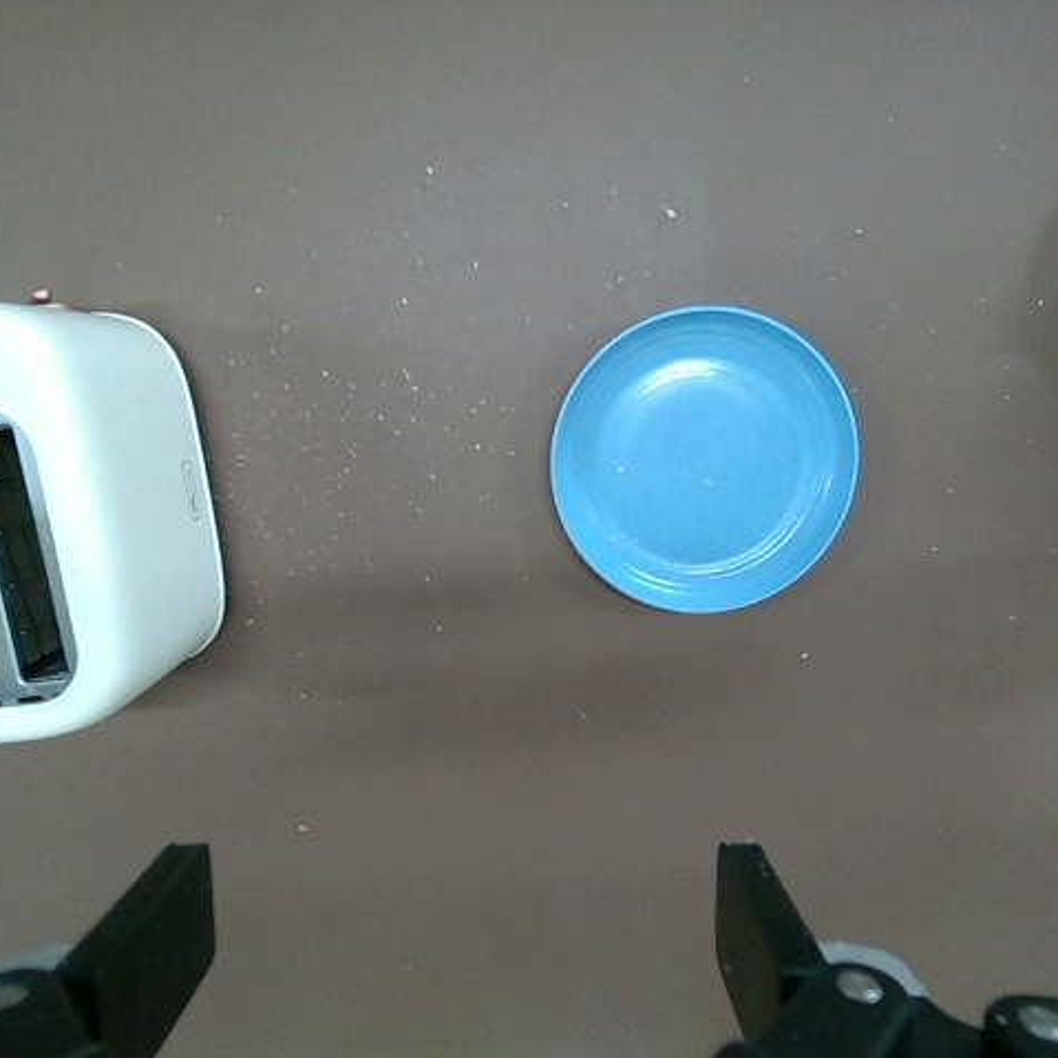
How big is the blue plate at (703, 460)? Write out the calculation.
Real size ≈ 19.8 cm
Edge pixels: (551, 459), (858, 459)
Size in pixels = 858 − 551 = 307 px
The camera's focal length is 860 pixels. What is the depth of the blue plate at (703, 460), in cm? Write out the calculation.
Distance = focal length × real size ÷ size in pixels = 860 × 19.8 ÷ 307 = 55.5 cm
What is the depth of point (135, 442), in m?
0.463
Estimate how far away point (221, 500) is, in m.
0.577
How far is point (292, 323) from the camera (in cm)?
55.7
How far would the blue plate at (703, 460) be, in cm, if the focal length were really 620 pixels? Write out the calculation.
Distance = focal length × real size ÷ size in pixels = 620 × 19.8 ÷ 307 = 40.0 cm
